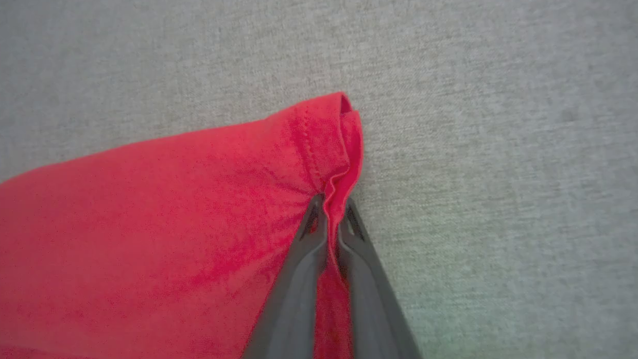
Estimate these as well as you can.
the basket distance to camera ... basket not visible
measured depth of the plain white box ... plain white box not found
range to the red hem ... 9.3 cm
